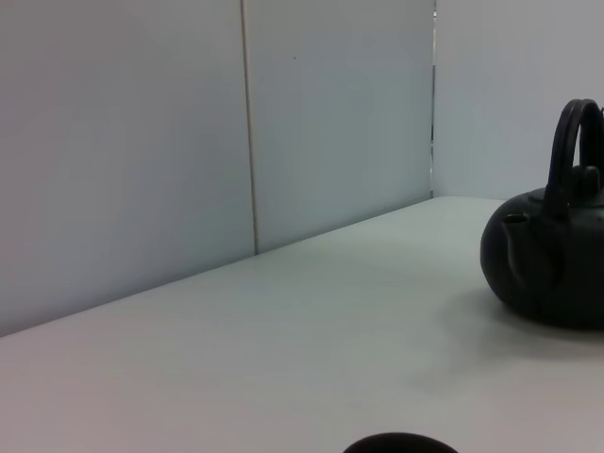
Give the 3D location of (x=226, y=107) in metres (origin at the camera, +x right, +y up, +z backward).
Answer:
(-0.070, 0.124, -0.587)

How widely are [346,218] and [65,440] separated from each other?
1.682 ft

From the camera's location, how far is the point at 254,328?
1.424 ft

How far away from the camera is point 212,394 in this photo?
1.122ft

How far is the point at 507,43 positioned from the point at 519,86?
6.2cm

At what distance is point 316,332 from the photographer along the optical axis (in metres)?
0.422

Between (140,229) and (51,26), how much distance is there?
0.182 metres

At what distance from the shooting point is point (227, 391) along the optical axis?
13.53 inches

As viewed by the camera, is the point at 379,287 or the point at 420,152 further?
the point at 420,152

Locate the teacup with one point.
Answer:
[400,444]

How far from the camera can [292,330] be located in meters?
0.429

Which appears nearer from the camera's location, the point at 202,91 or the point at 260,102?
the point at 202,91

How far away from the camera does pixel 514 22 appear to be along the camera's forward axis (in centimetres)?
80.9

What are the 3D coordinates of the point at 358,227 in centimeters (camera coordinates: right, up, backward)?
(8.1, 0.1, -74.3)

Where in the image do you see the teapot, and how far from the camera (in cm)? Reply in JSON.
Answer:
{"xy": [552, 264], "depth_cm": 37.6}

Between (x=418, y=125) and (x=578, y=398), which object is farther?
(x=418, y=125)

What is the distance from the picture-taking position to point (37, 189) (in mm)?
454

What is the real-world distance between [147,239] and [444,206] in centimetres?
47.9

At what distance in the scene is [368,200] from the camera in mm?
798
